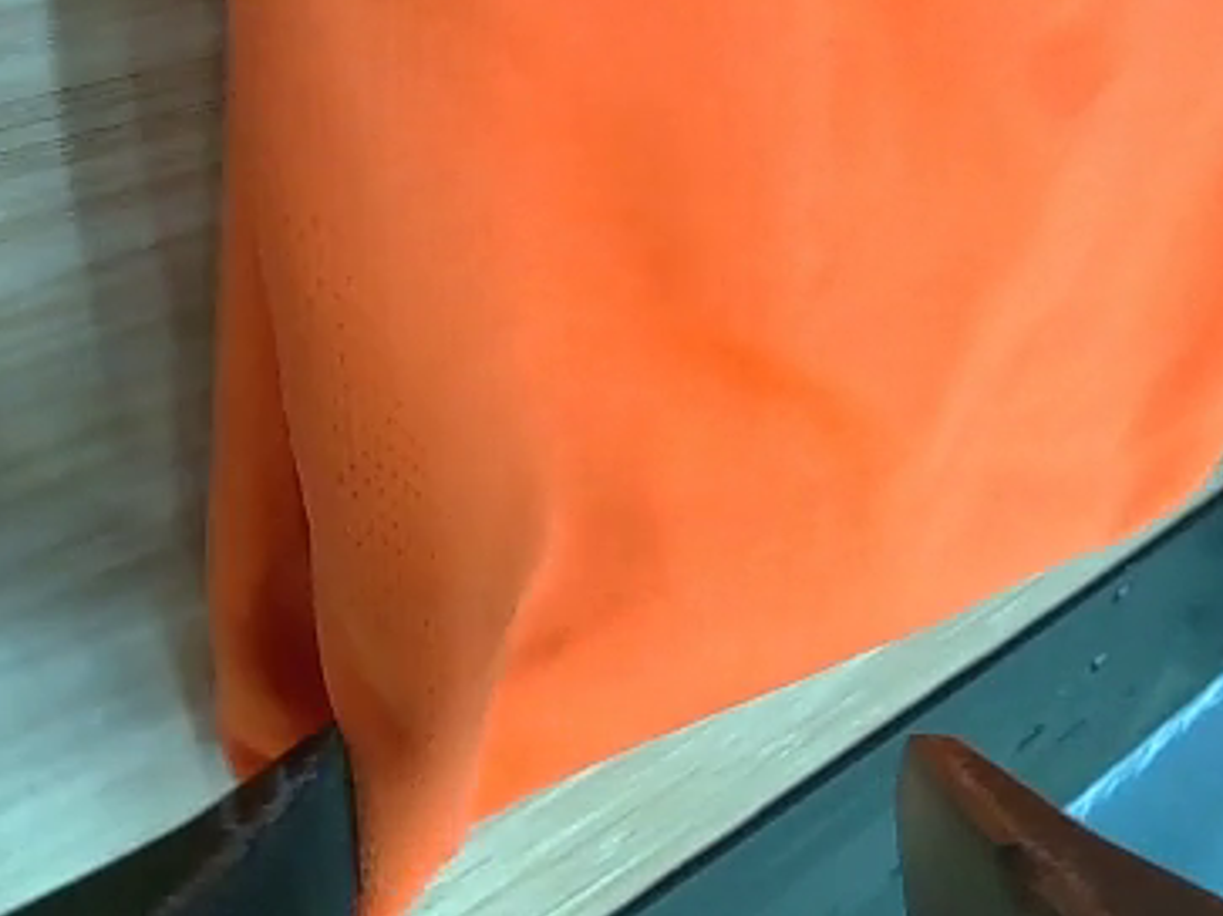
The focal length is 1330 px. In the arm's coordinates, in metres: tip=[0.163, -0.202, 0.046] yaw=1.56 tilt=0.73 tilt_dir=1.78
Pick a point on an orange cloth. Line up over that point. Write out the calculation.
Orange cloth: at (783, 183)
Where the gripper would land: (521, 638)
Offset right in the image ≈ 0.044 m
Offset up in the image ≈ 0.044 m
Image right, in the arm's axes = (cos(yaw), sin(yaw)) = (cos(1.56), sin(1.56)) = (0.011, 1.000)
Image up, in the arm's axes = (-sin(yaw), cos(yaw)) = (-1.000, 0.011)
Move = offset right × image right + offset up × image up = 0.044 × (0.011, 1.000) + 0.044 × (-1.000, 0.011) = (-0.044, 0.044) m
New position = tip + move = (0.163, -0.202) + (-0.044, 0.044) = (0.119, -0.158) m
Distance to move = √((-0.044)² + 0.044²) = 0.062 m
Lined up before moving (within 0.02 m)? 0.062 ≥ 0.02, so no
